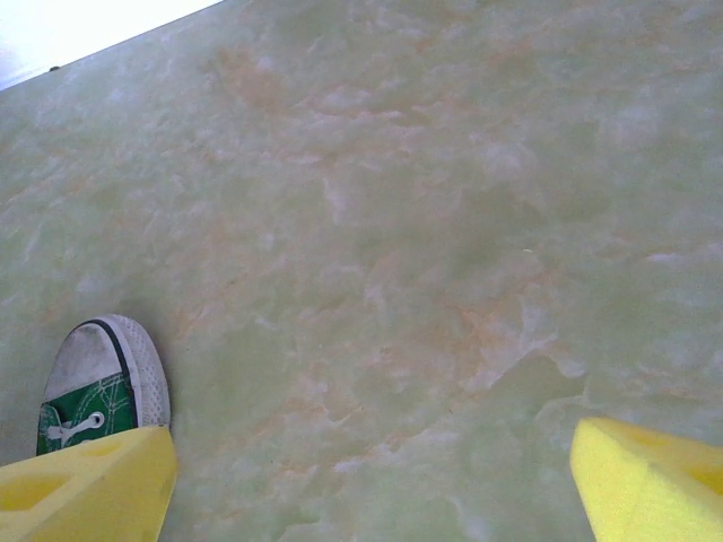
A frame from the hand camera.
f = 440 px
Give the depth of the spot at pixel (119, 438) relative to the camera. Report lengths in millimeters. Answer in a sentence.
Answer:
I'd estimate 83 millimeters.
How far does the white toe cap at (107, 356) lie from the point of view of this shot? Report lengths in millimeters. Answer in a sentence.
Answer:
I'd estimate 282 millimeters.
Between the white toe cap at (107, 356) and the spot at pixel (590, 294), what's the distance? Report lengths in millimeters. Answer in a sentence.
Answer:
The distance is about 295 millimeters.
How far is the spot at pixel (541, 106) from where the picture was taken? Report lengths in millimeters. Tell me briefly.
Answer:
290 millimeters from the camera.
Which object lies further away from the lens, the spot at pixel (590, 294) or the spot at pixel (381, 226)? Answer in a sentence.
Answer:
The spot at pixel (381, 226), it's more distant.
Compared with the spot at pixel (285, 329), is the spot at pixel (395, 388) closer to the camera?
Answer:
yes
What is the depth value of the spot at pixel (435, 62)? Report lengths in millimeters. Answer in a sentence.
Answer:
It's about 334 millimeters away.
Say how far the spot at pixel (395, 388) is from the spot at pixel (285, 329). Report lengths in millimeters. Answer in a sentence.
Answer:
I'd say 86 millimeters.
